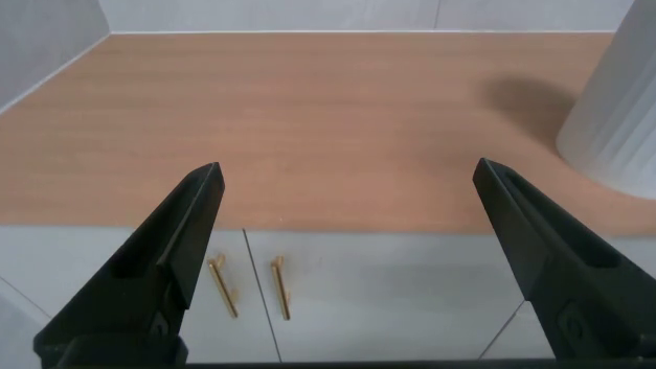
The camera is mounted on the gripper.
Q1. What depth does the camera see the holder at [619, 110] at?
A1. About 373 millimeters.

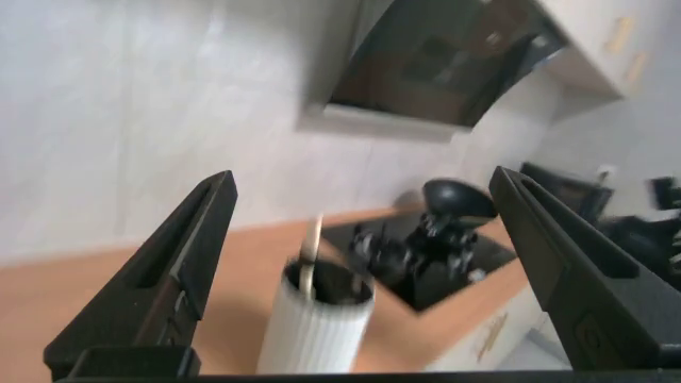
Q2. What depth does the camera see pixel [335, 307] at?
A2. About 469 millimeters.

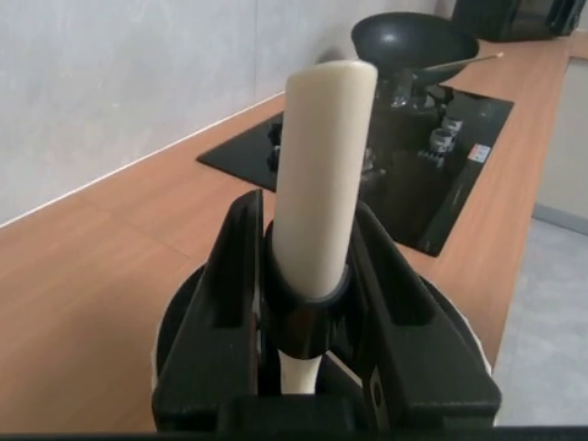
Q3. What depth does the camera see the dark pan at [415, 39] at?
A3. About 952 millimeters.

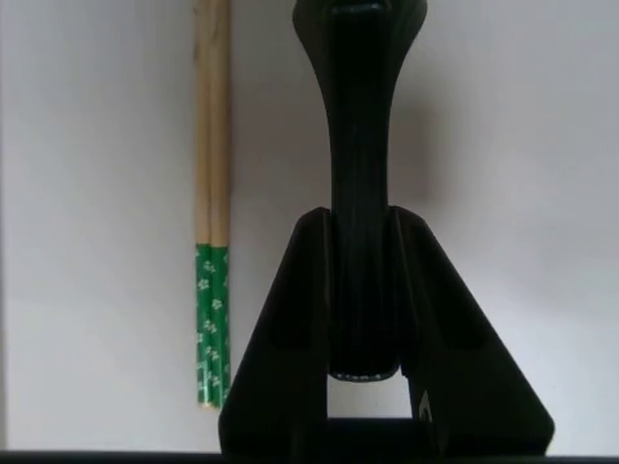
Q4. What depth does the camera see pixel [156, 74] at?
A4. About 176 millimeters.

